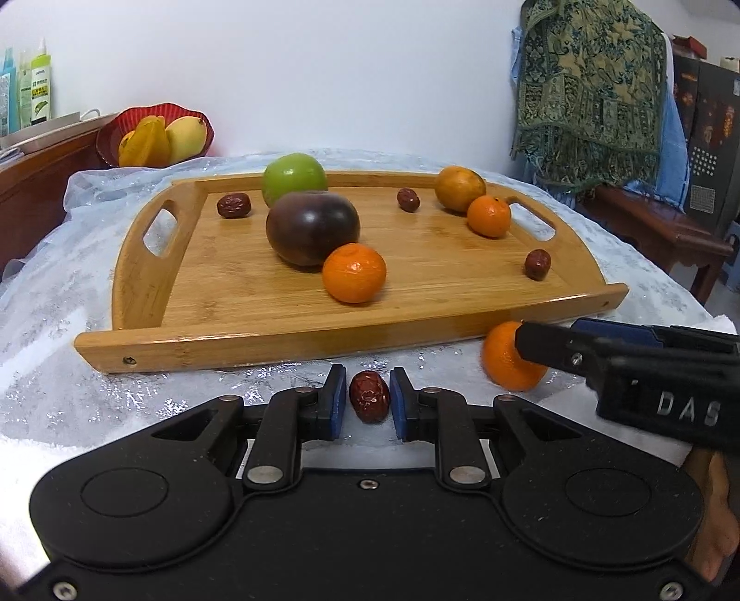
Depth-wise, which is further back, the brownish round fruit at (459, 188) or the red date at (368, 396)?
brownish round fruit
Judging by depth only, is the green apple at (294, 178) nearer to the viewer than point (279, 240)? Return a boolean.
False
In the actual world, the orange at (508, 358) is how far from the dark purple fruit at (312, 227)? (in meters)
0.139
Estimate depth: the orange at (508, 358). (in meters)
0.170
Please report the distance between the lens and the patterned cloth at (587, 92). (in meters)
0.632
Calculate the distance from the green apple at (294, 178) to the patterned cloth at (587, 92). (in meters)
0.821
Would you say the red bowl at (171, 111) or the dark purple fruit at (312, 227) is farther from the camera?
red bowl
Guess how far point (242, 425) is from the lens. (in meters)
0.091
